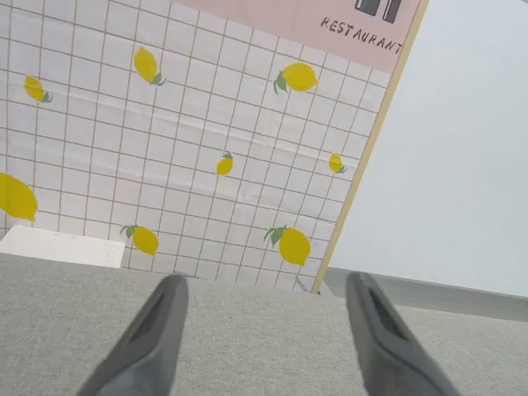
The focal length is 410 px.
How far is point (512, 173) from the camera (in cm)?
120.8
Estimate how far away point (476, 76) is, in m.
1.050
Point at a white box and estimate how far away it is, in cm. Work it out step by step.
Pixel: (61, 246)
Edges: (2, 237), (122, 257)
Apparent size = √((122 - 2)² + (257 - 237)²) = 122 px
Real size ≈ 22.8 cm
Depth = focal length × real size / apparent size = 410 × 22.8 / 122 = 76.6 cm
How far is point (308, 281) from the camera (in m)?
1.011
